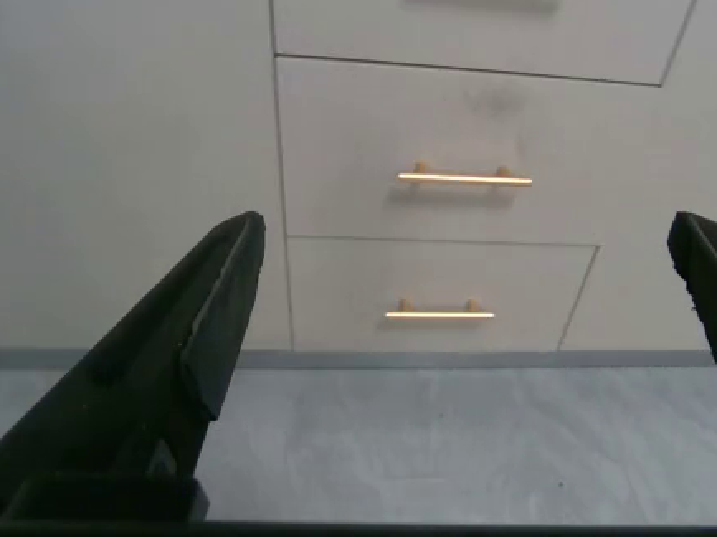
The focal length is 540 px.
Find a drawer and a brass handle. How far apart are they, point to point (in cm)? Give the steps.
Drawer: pixel (384, 5), depth ≈ 51.8 cm
Brass handle: pixel (420, 175), depth ≈ 63.6 cm
Offset in the image plane ≈ 15.4 cm
Depth offset = 63.6 - 51.8 = 11.8 cm
Distance = √(offset in the image plane² + depth offset²) = √(15.4² + 11.8²) = 19.4 cm
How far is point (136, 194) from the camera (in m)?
0.623
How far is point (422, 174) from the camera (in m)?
0.649
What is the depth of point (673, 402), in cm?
92.5
